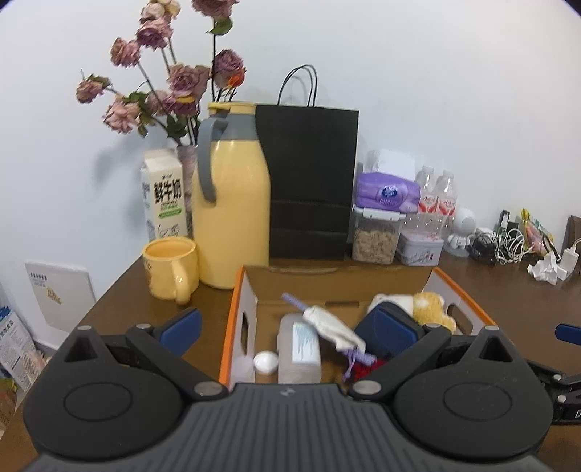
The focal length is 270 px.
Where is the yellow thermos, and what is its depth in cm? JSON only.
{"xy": [232, 196], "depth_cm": 40.6}
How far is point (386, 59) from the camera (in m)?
0.529
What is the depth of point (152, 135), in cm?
60.0
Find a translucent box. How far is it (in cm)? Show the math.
Position in the image: (299, 349)
Edges: (276, 348), (319, 348)
Size in pixels = 319 - 276 = 43 px
Real size: about 4.2 cm
Distance = focal length * real size / size in pixels = 270 * 4.2 / 43 = 26.4 cm
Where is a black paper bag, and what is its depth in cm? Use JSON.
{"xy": [308, 182], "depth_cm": 54.5}
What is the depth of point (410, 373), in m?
0.064
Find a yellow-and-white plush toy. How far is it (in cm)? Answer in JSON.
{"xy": [432, 303], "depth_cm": 33.6}
